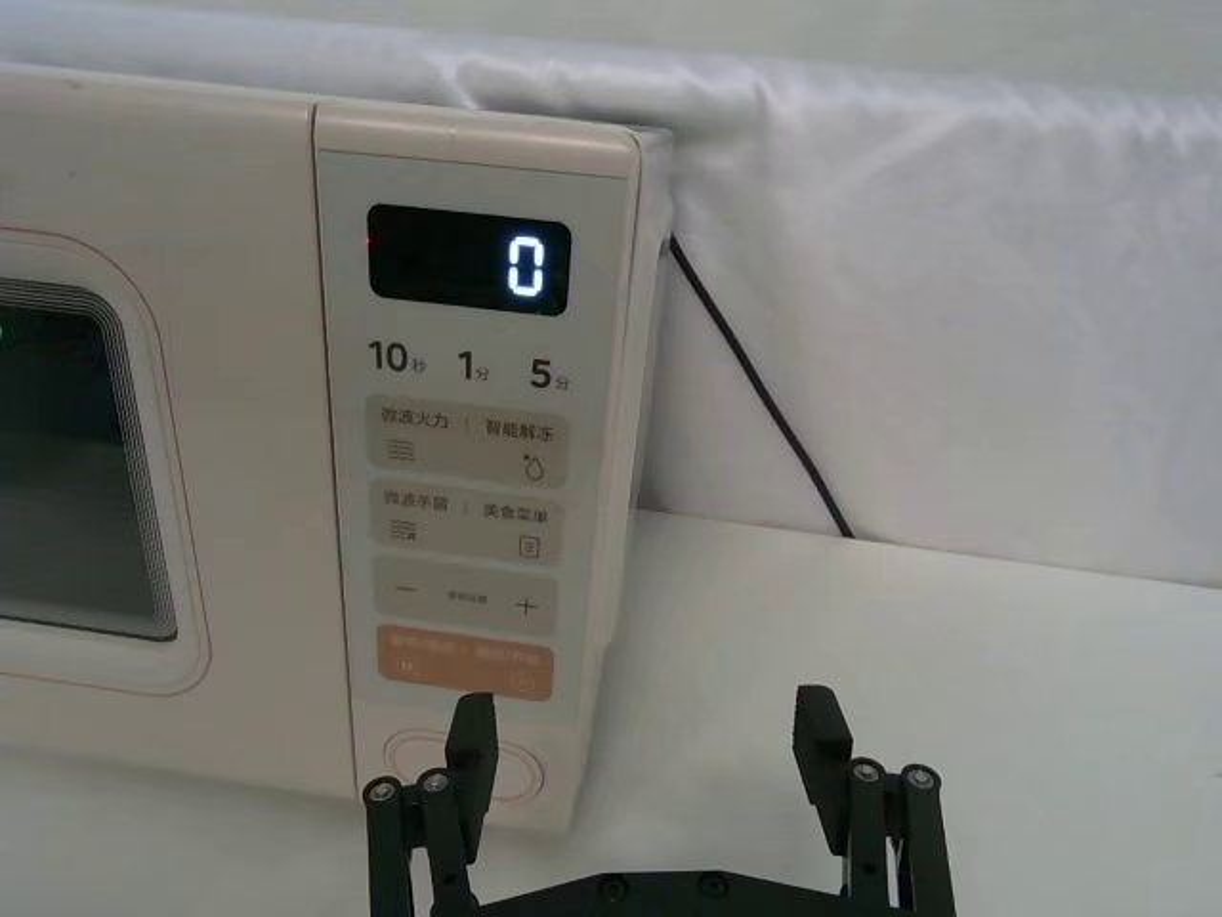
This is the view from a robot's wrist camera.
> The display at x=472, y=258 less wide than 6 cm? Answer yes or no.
yes
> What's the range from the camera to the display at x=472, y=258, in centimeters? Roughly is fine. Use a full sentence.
Relative to the camera, the display at x=472, y=258 sits at a depth of 19 cm.
